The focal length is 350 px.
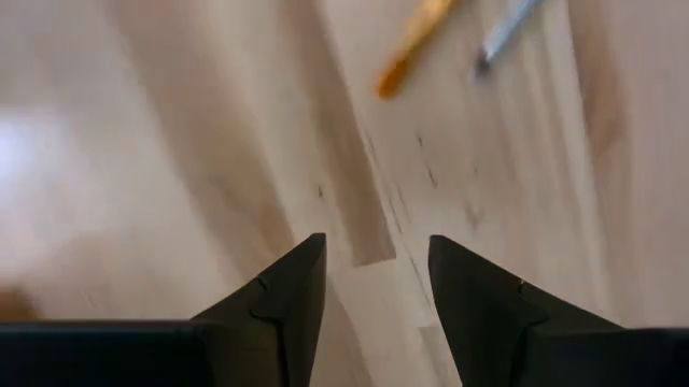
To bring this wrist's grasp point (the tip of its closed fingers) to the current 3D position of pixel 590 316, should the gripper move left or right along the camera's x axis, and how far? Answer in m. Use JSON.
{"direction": "right", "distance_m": 0.033}

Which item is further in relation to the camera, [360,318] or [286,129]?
[360,318]

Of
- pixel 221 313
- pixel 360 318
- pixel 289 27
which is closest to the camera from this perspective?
pixel 221 313

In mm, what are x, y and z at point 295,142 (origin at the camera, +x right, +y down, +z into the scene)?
(-22, -24, 152)

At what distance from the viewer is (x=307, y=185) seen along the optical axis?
6.19 inches

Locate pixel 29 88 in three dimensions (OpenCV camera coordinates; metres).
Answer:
(-0.143, -0.049, 0.156)

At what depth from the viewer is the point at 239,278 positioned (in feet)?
0.568

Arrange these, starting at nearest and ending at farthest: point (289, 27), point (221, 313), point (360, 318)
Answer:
point (221, 313) → point (289, 27) → point (360, 318)

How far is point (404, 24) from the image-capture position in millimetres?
136

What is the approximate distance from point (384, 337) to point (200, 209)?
0.110 m

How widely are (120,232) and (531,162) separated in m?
0.195

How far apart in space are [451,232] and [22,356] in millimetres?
146

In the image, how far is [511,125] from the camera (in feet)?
0.468

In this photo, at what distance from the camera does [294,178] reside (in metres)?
0.157

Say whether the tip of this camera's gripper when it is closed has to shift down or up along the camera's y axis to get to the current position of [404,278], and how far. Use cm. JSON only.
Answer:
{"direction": "down", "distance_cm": 2.0}

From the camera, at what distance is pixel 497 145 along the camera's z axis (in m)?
0.145

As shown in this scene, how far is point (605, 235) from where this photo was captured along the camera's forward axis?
152 mm

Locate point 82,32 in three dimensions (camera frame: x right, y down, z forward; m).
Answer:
(-0.113, -0.070, 0.147)

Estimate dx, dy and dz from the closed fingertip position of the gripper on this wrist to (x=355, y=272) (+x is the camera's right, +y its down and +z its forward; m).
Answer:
(-0.006, 0.017, 0.057)

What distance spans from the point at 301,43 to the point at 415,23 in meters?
0.046

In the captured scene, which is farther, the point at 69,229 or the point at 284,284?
the point at 69,229

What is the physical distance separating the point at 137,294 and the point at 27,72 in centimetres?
11.4

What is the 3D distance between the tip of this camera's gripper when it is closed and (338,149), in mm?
59

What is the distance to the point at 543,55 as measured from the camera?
0.441 ft

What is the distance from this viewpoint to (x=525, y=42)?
13.4 centimetres

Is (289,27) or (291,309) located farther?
(289,27)

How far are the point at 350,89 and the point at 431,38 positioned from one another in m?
0.037
